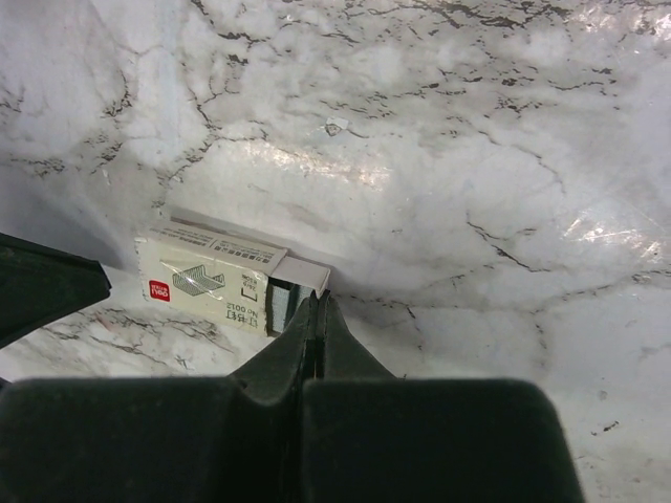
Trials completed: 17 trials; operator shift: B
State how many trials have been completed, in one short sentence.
17 trials have been completed.
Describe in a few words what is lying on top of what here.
Small box on a marble-patterned surface
Work out how far the teal-grey staples near (279, 306) is from the camera's viewpoint. Use cm.
~14.7 cm.
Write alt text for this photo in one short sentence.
A black gripper touches the open end of a small printed box on a marble-patterned surface.
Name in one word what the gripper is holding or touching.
Box
Which one is farther, camera-wise: the spot at pixel (536, 199) or the box near (204, 274)?
The box near (204, 274).
